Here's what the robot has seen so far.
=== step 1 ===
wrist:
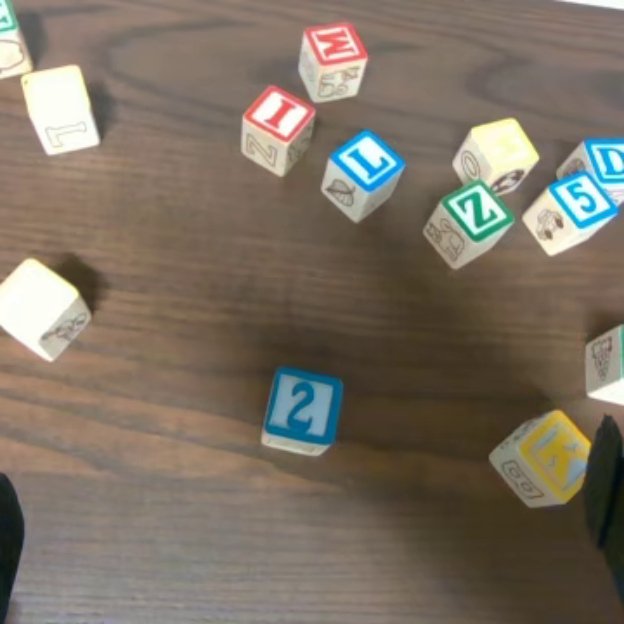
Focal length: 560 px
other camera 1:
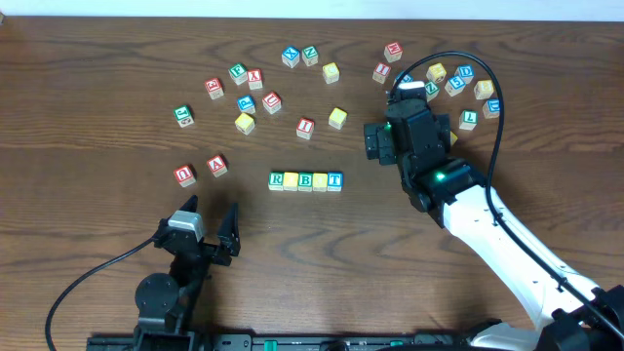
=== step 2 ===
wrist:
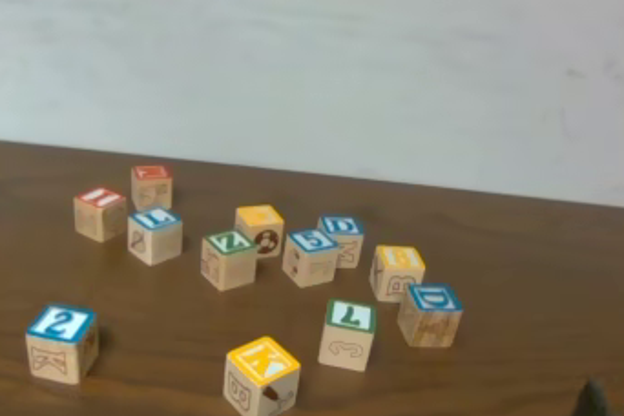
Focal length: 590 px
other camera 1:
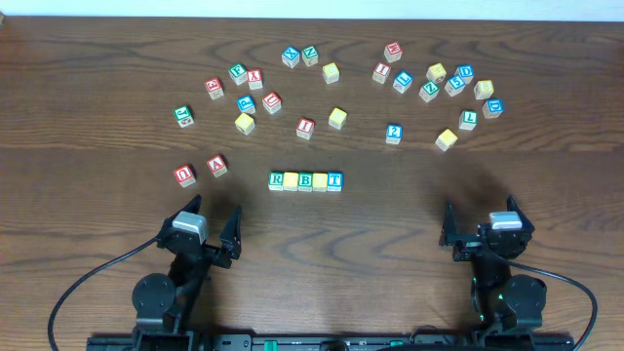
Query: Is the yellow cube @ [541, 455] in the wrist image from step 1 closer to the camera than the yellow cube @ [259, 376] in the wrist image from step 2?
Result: Yep
